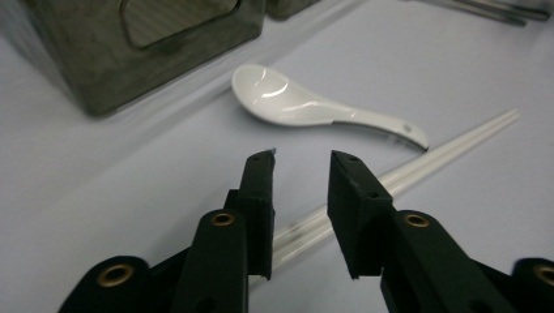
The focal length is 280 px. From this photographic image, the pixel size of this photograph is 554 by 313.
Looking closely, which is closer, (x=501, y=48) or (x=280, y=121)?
(x=280, y=121)

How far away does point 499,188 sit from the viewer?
18.5 centimetres

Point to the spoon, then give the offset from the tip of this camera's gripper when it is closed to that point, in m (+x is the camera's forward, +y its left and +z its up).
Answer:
(294,101), offset (0.076, -0.002, 0.045)

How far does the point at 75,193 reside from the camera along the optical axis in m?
0.14

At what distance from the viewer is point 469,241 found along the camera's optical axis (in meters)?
0.16

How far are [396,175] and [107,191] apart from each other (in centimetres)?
16.7

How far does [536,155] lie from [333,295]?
19.1 centimetres

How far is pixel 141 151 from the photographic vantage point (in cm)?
16.3

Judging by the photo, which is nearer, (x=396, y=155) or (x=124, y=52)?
(x=124, y=52)

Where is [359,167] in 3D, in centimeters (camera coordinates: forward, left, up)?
(9.2, -2.7, -0.4)

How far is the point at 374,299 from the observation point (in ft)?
0.45

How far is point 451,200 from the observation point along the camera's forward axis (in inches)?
6.87

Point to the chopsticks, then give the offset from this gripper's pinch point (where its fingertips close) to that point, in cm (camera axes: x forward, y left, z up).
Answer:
(443,151), offset (8.3, -10.6, 1.1)

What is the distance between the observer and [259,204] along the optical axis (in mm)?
77

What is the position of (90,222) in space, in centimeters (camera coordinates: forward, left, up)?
(13.7, 9.1, -3.2)

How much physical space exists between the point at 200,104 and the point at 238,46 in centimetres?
6.8

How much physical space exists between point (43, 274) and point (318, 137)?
0.518 ft

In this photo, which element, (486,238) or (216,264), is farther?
(486,238)

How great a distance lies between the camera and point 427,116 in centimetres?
21.5
